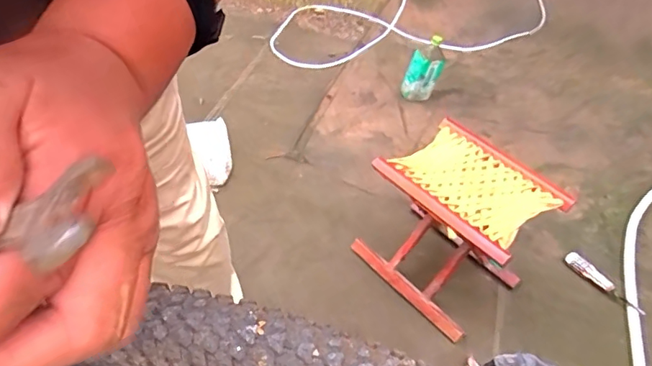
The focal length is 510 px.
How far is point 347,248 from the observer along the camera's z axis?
4.136 ft

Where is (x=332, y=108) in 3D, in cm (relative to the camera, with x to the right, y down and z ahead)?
(2.0, -23.9, 163.9)

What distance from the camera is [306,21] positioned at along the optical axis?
1.954 meters

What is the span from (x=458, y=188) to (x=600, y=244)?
1.800 feet

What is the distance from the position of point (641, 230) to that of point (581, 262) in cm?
25.1

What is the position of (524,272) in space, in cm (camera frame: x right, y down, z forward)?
(48.8, 22.2, 130.5)

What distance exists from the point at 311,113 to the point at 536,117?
757 mm

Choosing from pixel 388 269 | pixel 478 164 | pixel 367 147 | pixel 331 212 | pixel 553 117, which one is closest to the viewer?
pixel 478 164

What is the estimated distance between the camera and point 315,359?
23.9 centimetres

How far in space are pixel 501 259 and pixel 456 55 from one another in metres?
1.178

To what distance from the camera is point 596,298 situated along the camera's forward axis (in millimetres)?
1243

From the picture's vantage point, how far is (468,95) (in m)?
1.812

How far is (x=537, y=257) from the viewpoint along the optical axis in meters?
1.321

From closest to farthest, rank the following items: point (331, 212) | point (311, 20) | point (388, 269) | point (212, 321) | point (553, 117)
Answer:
point (212, 321) → point (388, 269) → point (331, 212) → point (553, 117) → point (311, 20)

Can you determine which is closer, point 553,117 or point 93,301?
point 93,301

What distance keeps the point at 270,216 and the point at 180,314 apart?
1.069m

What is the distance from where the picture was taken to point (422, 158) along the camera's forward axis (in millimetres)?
1088

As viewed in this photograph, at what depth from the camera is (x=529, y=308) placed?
124.8cm

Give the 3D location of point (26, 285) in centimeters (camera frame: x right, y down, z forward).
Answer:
(-8.5, 2.9, 13.9)

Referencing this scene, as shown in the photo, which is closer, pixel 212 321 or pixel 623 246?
pixel 212 321

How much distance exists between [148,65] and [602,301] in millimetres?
1278

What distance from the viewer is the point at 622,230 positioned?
1.416 meters

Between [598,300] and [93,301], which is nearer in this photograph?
[93,301]
